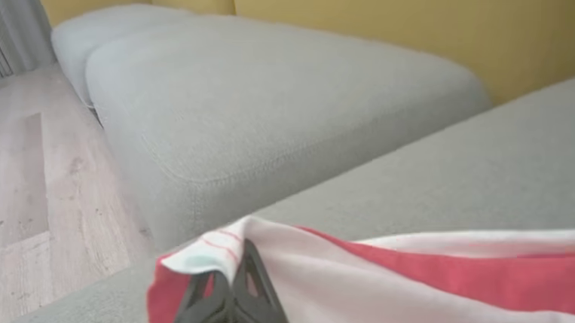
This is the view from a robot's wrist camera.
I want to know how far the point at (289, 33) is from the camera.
The depth is 93.8 centimeters.
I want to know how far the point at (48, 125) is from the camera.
The depth is 166.6 centimeters.
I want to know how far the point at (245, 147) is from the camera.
The depth is 49.1 centimeters.
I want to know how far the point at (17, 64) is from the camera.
The depth is 278.5 centimeters.
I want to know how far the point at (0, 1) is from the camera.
The depth is 260.6 centimeters.
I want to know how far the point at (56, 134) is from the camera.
The depth is 155.0 centimeters.
